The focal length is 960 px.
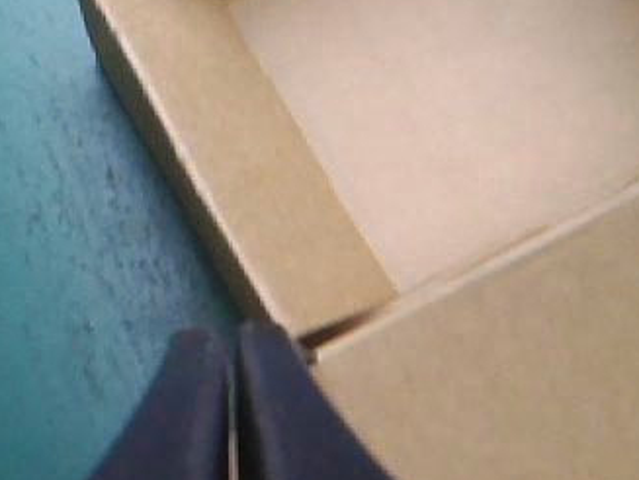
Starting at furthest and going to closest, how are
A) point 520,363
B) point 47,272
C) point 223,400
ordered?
point 47,272
point 520,363
point 223,400

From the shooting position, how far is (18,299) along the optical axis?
430 millimetres

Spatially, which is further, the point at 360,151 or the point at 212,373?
the point at 360,151

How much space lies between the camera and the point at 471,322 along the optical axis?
307mm

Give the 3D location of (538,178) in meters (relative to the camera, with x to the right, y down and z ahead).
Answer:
(0.101, -0.029, 0.463)

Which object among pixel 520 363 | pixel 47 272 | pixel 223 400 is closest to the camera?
pixel 223 400

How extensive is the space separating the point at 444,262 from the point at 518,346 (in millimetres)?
142

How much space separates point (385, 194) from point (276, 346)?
34.6cm

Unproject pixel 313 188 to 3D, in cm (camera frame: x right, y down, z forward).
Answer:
(-0.3, -2.3, 42.5)

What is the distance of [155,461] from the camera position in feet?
0.285

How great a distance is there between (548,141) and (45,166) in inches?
9.36

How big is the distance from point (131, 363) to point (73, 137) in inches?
4.40

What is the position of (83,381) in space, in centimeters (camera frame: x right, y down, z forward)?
(-10.3, 6.2, 42.3)

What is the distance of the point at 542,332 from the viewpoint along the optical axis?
0.311 meters

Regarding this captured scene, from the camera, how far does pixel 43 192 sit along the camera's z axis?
44.3 centimetres

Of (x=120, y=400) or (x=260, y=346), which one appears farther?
(x=120, y=400)

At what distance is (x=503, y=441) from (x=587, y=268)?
2.34 inches

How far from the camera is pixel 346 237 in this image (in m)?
0.427

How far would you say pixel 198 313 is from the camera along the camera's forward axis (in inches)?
17.15

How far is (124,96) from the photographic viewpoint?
43.1cm

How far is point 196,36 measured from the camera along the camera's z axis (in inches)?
15.72

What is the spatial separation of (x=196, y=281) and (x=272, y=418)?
0.348 m

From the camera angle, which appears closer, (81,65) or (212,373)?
(212,373)
